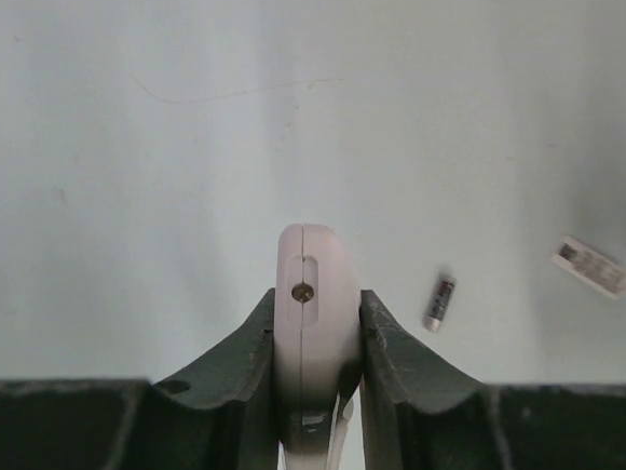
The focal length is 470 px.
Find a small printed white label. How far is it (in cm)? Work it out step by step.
Position in the image: (576, 256)
Edges: (559, 248), (625, 288)
Size in pixels = √((625 − 559)² + (288 − 248)²) = 77 px
Real size ≈ 5.6 cm
Distance = focal length × real size ÷ size in pixels = 470 × 5.6 ÷ 77 = 34.2 cm
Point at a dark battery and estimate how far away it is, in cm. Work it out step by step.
Position in the image: (443, 291)
Edges: (430, 331), (448, 274)
Size in pixels = √((448 − 430)² + (331 − 274)²) = 60 px
Real size ≈ 4.4 cm
Distance = focal length × real size ÷ size in pixels = 470 × 4.4 ÷ 60 = 34.5 cm
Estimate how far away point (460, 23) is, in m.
0.366
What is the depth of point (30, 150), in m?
0.355
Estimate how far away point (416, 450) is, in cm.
5.2
